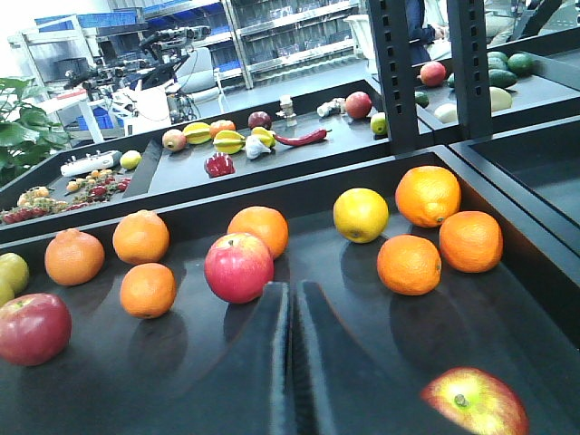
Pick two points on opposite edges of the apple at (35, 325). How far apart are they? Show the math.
Physical size ≈ 9.2 cm
Edges: (35, 294), (35, 364)
Size in the image = 364 − 294 = 70 px
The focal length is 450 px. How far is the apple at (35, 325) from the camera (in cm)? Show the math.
Depth = focal length × physical size ÷ size in the image = 450 × 9.2 ÷ 70 = 59.1 cm
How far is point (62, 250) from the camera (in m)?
0.779
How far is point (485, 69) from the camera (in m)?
0.765
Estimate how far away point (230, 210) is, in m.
0.843
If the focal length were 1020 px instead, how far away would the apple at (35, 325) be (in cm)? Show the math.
Depth = focal length × physical size ÷ size in the image = 1020 × 9.2 ÷ 70 = 134.1 cm
